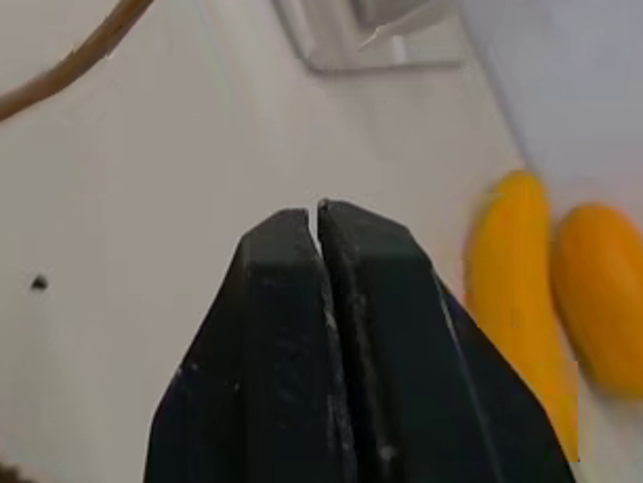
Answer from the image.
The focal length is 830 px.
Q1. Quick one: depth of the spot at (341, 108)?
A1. 431 millimetres

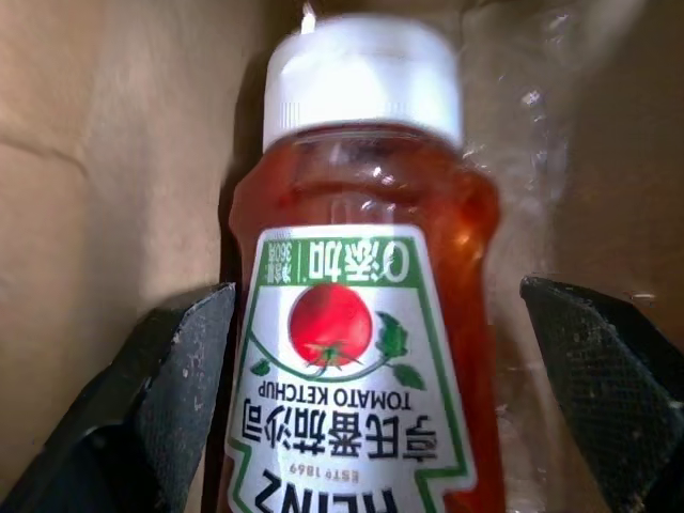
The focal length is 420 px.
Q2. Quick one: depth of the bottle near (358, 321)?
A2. 84 millimetres

